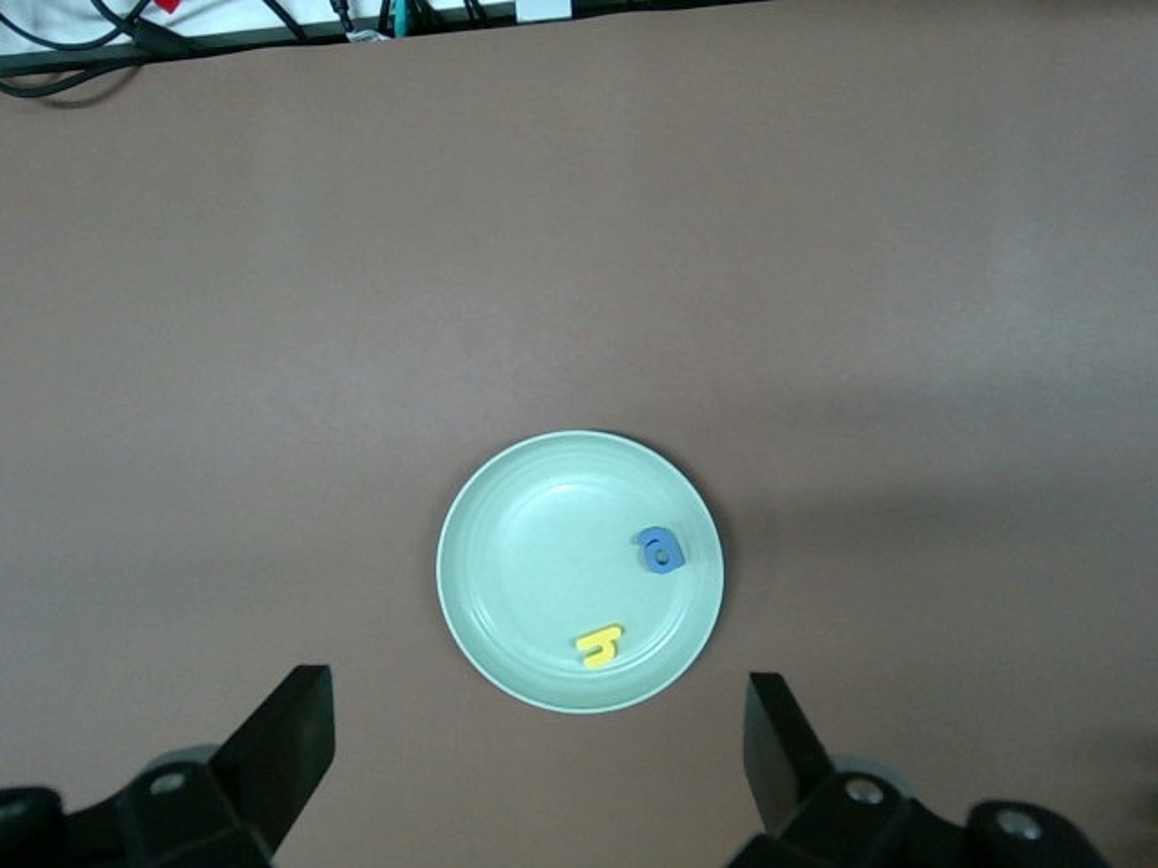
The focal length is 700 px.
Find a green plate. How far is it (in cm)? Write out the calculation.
Position in the image: (545, 568)
Edges: (438, 571), (722, 571)
Apparent size = 722 − 438 = 284 px
True size ≈ 19.9 cm
Distance from the camera = focal length × true size / apparent size = 700 × 19.9 / 284 = 49.0 cm
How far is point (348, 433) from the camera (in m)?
0.52
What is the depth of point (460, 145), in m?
0.50
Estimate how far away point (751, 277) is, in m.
0.49
